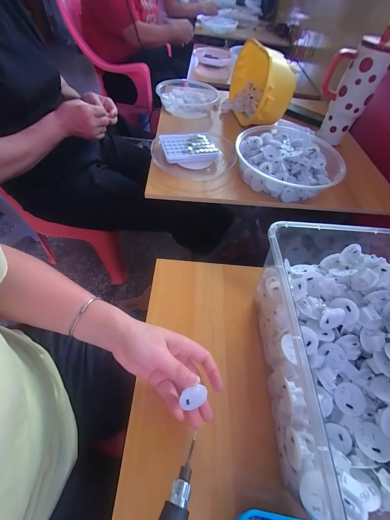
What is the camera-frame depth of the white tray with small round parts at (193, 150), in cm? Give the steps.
Opposite edges: (162, 150), (219, 149)
Real span across the view ≈ 13.4 cm
Span in pixels = sqrt((219 - 162)^2 + (150 - 149)^2) = 57 px
Focal length ≈ 230 px
Distance from the camera = focal length * real span / span in pixels = 230 * 13.4 / 57 = 54.1 cm
